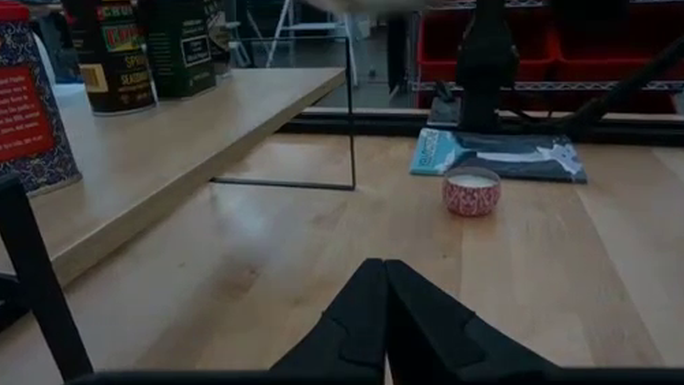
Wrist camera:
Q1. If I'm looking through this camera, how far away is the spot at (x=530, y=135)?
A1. 673 mm

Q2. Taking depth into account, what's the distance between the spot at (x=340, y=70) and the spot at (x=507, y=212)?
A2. 238 mm

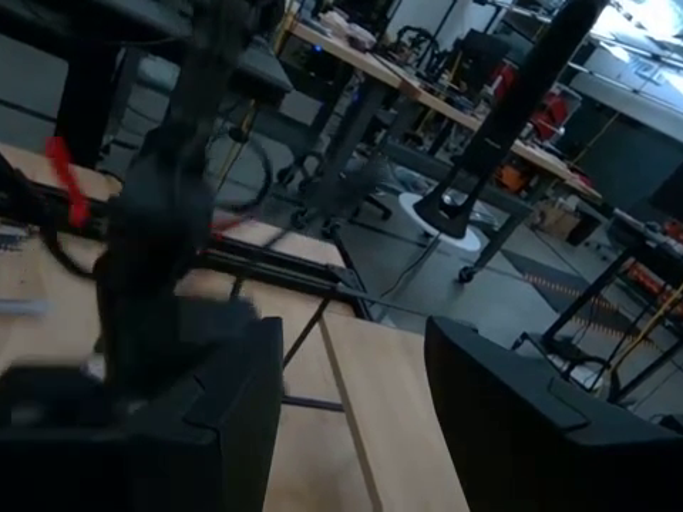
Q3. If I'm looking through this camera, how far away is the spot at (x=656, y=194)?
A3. 2534 mm

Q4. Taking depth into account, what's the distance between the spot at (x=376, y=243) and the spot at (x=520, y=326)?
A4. 1109 mm

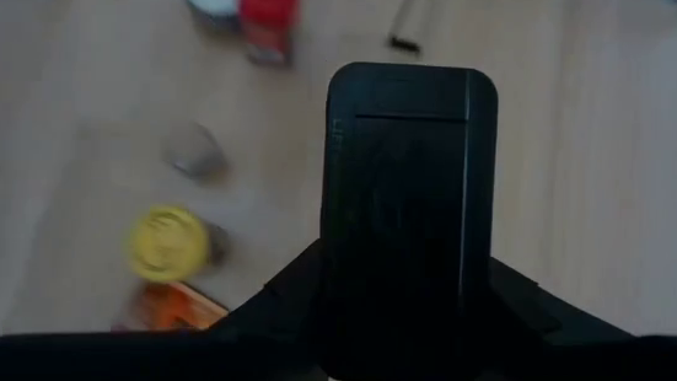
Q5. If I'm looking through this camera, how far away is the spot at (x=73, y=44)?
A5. 380 mm

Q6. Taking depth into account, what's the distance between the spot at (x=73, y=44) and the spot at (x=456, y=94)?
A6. 424 mm

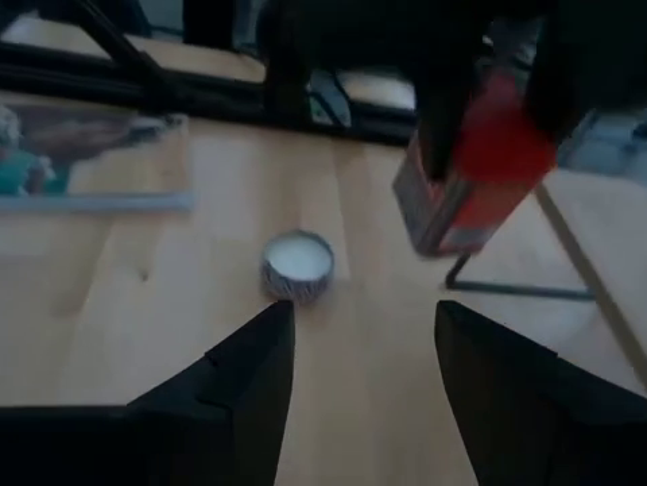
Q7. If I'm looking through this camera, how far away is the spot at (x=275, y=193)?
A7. 468 mm

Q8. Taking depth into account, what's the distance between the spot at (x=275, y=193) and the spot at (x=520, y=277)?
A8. 277 mm

